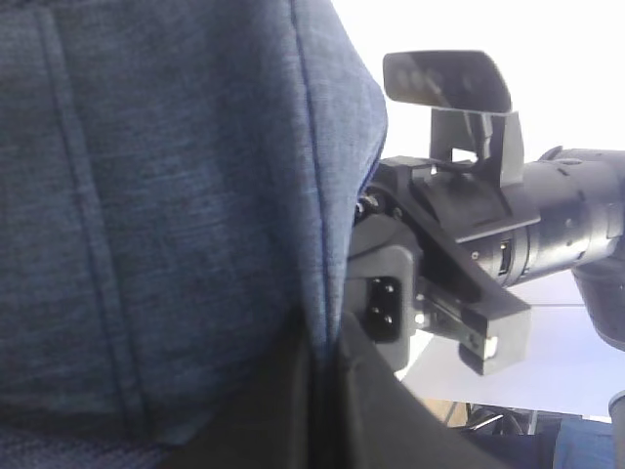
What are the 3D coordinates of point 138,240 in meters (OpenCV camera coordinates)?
(-0.037, 0.005, 0.102)

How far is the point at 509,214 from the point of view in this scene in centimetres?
21.9

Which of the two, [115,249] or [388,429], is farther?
[115,249]

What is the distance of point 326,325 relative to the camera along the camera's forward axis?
103 mm

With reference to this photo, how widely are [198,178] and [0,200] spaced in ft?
0.124

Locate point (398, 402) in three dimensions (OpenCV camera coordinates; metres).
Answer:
(0.014, 0.030, 0.078)

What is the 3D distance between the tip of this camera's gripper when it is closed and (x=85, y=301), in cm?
5.6

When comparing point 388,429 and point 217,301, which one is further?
point 217,301

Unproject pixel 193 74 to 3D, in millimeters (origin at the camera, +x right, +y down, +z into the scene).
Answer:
(-25, -30, 102)

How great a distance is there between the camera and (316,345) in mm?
101

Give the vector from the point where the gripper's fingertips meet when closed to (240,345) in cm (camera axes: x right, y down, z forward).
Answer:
(-1.9, -0.7, -1.1)

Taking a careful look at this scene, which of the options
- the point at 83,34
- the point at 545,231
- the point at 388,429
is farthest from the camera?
the point at 545,231

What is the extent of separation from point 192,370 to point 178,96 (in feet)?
0.197

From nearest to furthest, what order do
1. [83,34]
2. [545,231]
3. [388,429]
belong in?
[388,429], [83,34], [545,231]

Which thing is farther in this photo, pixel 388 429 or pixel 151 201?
pixel 151 201

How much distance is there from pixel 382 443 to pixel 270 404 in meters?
0.019

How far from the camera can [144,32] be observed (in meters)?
0.100

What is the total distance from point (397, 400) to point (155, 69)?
79 mm

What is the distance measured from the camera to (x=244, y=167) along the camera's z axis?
0.103m

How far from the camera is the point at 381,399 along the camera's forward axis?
3.10 inches

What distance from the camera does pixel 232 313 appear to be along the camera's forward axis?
10.7 cm

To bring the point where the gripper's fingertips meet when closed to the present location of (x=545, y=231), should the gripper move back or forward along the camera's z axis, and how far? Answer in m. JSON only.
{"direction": "forward", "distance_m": 0.107}

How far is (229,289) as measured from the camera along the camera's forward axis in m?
0.106

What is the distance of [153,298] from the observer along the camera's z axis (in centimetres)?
10.4

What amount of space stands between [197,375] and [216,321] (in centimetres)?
1.3

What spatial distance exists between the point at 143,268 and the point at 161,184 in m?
0.018
